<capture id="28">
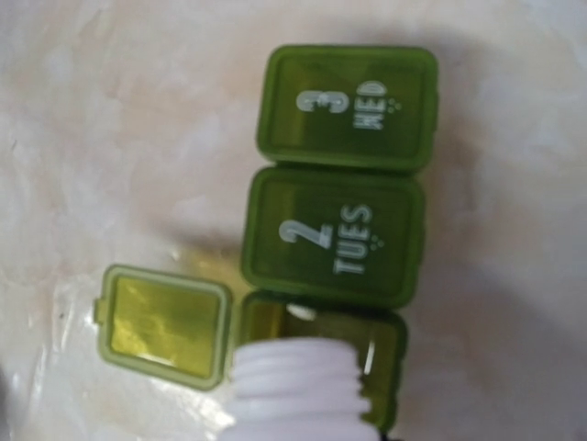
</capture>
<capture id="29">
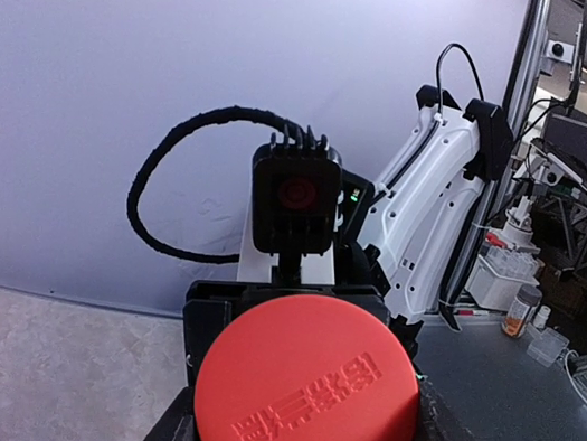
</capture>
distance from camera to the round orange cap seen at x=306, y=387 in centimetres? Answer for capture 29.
About 8.0 cm
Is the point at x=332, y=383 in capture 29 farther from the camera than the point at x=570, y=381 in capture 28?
No
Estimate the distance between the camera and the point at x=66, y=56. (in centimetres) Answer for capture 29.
About 48.9 cm
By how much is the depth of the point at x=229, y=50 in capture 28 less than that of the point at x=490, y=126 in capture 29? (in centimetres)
24.7 cm
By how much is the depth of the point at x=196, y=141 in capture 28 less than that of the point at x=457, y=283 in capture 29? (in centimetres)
60.3 cm
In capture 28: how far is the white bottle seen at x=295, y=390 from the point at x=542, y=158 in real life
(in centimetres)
About 8.3 cm
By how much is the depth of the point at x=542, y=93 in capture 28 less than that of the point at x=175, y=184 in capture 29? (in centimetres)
48.8 cm
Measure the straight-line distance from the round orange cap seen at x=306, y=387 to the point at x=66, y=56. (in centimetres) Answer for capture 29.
About 60.2 cm
